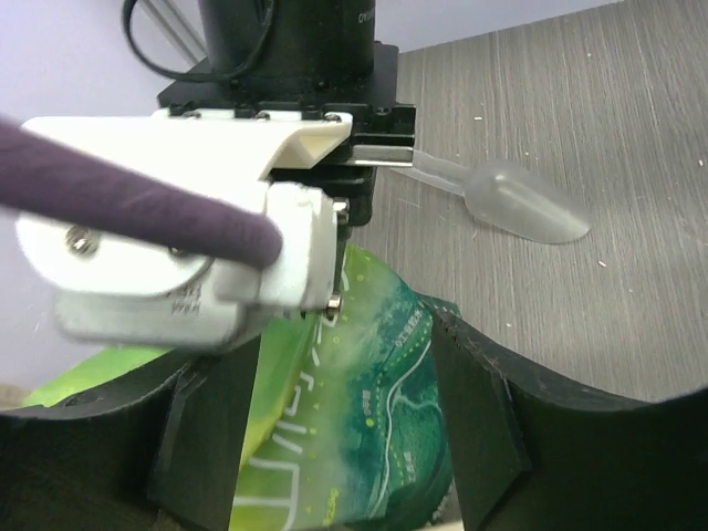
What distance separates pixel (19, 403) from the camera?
0.295 meters
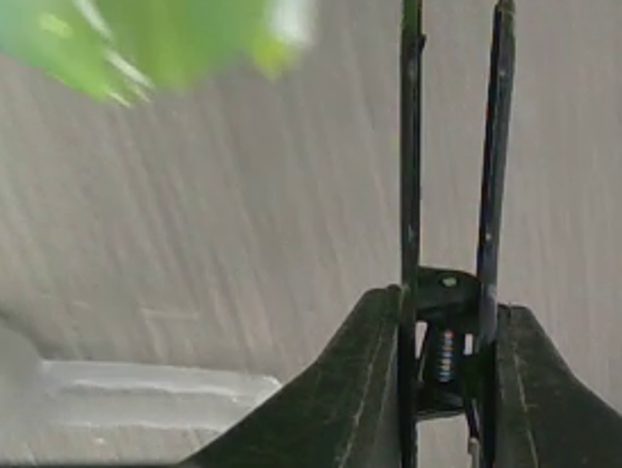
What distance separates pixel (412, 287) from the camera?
0.135 meters
